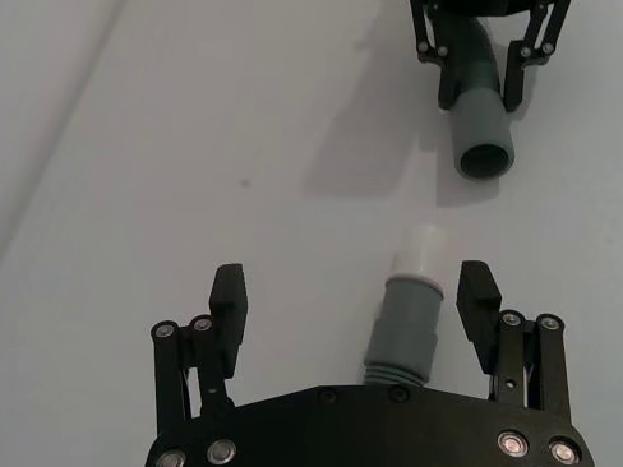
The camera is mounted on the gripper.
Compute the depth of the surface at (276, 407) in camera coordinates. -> 0.110 m
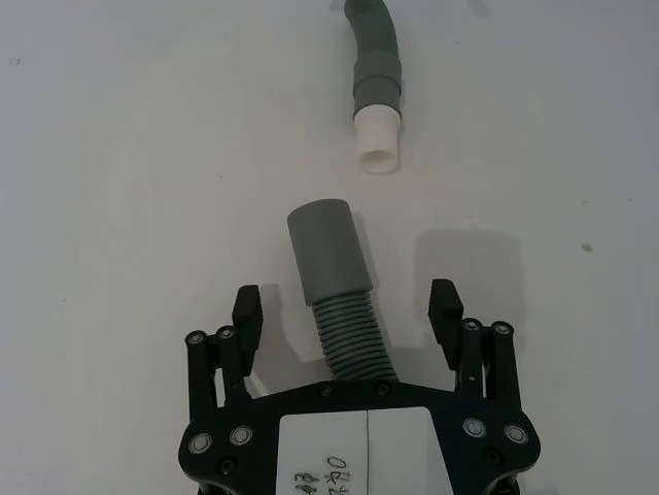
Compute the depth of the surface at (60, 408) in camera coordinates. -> 0.155 m
